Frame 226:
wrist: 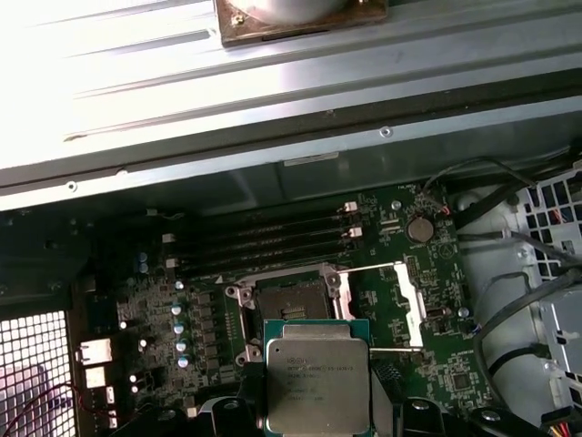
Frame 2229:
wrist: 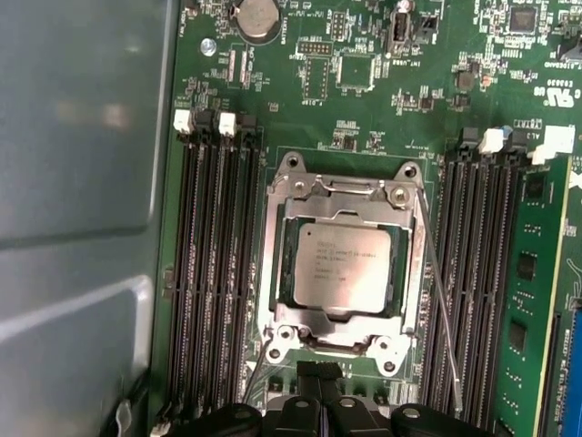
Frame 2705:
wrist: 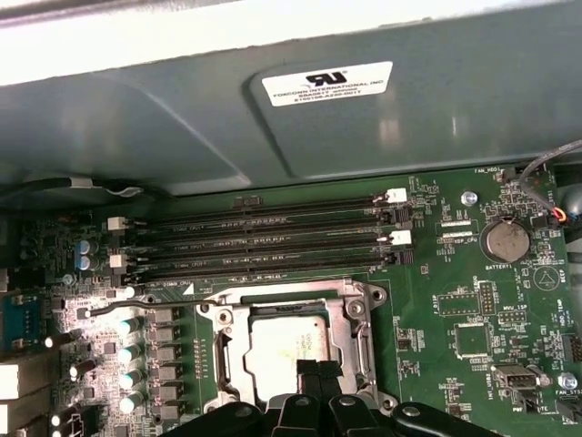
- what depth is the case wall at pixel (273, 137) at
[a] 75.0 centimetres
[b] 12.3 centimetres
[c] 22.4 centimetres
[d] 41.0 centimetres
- [b]
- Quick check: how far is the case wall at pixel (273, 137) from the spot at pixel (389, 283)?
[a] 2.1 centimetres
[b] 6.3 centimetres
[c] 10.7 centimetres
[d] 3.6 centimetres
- [c]
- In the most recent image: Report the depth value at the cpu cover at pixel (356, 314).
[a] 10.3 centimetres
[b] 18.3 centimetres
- [b]
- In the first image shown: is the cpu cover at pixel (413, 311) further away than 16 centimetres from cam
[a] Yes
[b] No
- [a]
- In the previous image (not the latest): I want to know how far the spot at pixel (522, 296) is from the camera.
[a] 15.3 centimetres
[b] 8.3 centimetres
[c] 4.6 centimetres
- [a]
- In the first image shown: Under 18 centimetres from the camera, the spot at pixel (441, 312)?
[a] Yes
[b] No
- [b]
